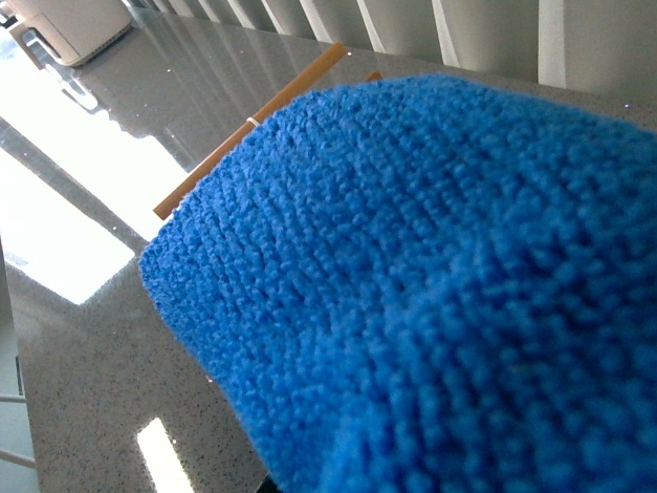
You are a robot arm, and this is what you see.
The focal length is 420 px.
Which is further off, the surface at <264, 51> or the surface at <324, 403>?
The surface at <264, 51> is deeper.
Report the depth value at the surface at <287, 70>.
Looks like 73.8 cm.
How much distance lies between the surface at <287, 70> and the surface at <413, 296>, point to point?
Just about 74.8 cm.
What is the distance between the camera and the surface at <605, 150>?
Estimated at 7.0 cm.
